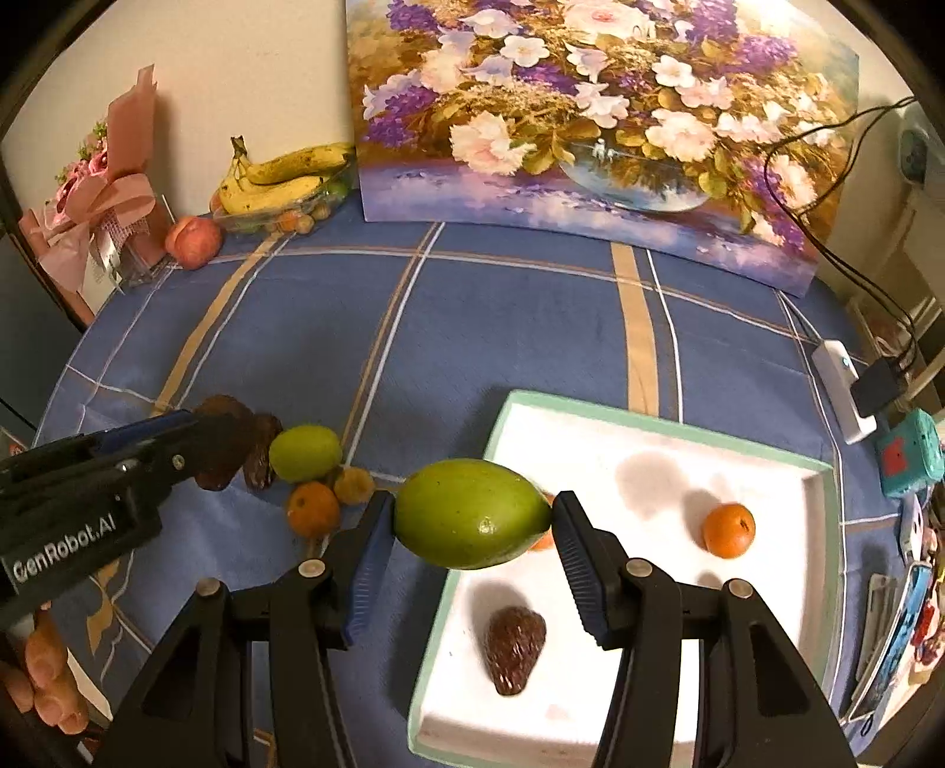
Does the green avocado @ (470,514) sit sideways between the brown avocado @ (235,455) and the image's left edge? No
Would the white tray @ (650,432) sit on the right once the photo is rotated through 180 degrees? No
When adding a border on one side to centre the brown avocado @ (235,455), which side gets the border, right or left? Left
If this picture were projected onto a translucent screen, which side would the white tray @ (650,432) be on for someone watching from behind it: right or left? Left
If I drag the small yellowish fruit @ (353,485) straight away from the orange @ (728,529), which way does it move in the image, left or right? Left
